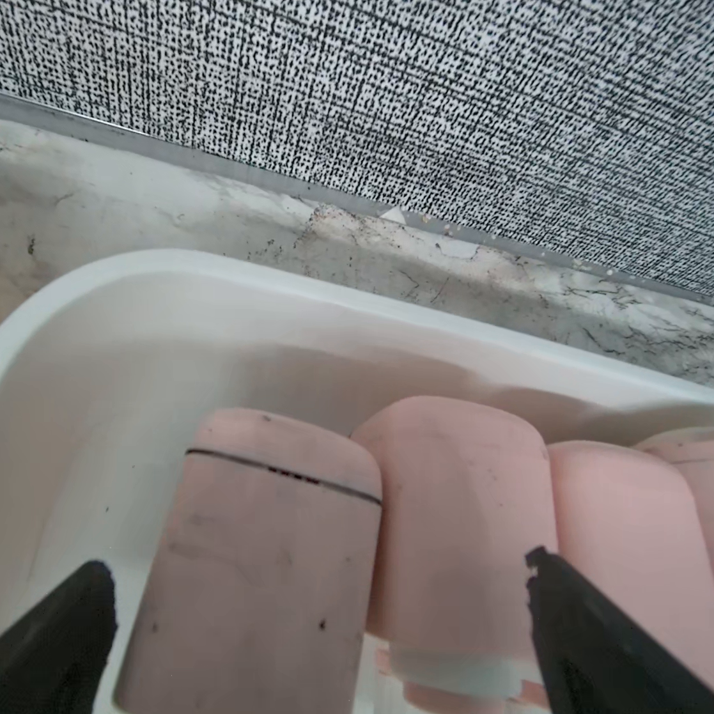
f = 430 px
[request] How far off is the white storage box seen at [198, 327] from the hand's fingertips? In cm, please. A rough figure will do.
[reply] About 9 cm
